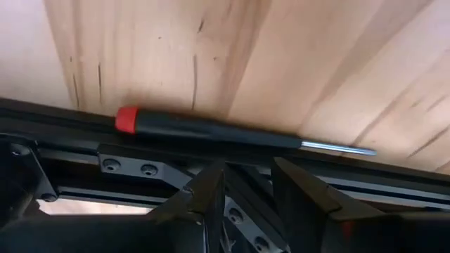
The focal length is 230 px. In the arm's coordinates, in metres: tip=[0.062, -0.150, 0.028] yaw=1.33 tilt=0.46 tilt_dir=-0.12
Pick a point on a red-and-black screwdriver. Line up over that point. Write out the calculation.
Red-and-black screwdriver: at (204, 128)
Where the gripper would land: (240, 121)
Error right in the picture ≈ -0.021 m
Error up in the picture ≈ 0.000 m
Picture right, in the arm's axes = (cos(yaw), sin(yaw)) = (cos(1.33), sin(1.33)) = (0.238, 0.971)
Picture up, in the arm's axes = (-sin(yaw), cos(yaw)) = (-0.971, 0.238)
Move = error right × picture right + error up × picture up = -0.021 × (0.238, 0.971) + 0.000 × (-0.971, 0.238) = (-0.005, -0.020) m
Target = tip + move = (0.062, -0.150) + (-0.005, -0.020) = (0.057, -0.170) m
Distance to move = √((-0.005)² + (-0.020)²) = 0.021 m
Lined up before moving (within 0.02 m)? 0.021 ≥ 0.02, so no
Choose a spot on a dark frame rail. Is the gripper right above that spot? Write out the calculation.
Dark frame rail: at (49, 126)
Where the gripper would land: (240, 121)
Error right in the picture ≈ -0.101 m
Error up in the picture ≈ 0.009 m (measured parallel to the ground, though from here the point appears below the landing spot)
Picture right, in the arm's axes = (cos(yaw), sin(yaw)) = (cos(1.33), sin(1.33)) = (0.238, 0.971)
Picture up, in the arm's axes = (-sin(yaw), cos(yaw)) = (-0.971, 0.238)
Move = error right × picture right + error up × picture up = -0.101 × (0.238, 0.971) + 0.009 × (-0.971, 0.238) = (-0.033, -0.096) m
Target = tip + move = (0.062, -0.150) + (-0.033, -0.096) = (0.029, -0.246) m
Distance to move = √((-0.033)² + (-0.096)²) = 0.102 m
Lined up (within 0.02 m)? 0.102 ≥ 0.02, so no
